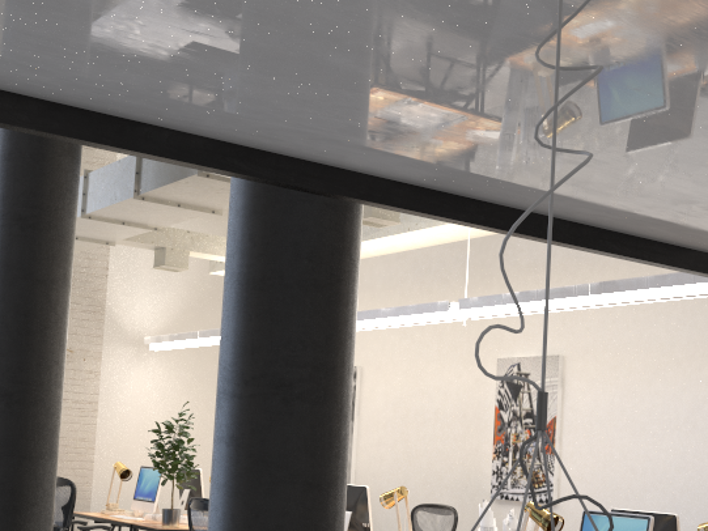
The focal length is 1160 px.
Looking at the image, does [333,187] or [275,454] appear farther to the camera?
[275,454]

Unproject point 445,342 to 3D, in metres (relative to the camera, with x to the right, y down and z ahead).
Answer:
(0.83, 0.69, 10.47)

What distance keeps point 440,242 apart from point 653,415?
205 centimetres

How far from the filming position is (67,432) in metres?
11.5

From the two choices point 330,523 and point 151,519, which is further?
point 151,519

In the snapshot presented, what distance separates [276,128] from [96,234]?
6020 millimetres

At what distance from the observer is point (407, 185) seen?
3.67m

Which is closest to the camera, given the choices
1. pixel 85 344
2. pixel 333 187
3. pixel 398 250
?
pixel 333 187

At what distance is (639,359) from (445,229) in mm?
1746

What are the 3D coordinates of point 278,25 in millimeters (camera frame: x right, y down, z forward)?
(-155, -485, 2412)

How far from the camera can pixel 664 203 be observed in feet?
12.3

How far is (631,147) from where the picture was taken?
3129mm

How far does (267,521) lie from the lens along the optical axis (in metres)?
4.16

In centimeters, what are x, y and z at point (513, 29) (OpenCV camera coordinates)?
(32, -47, 236)

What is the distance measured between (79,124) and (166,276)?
941cm

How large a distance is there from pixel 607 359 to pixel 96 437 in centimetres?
550

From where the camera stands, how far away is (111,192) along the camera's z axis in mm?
7812

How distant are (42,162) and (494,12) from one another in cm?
518

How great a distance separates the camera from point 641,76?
258 cm

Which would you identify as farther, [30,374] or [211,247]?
[211,247]

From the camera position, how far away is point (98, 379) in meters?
11.8

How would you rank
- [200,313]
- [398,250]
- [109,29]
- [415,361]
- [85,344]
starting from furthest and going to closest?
[200,313]
[85,344]
[415,361]
[398,250]
[109,29]

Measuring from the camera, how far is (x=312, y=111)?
2.98 m
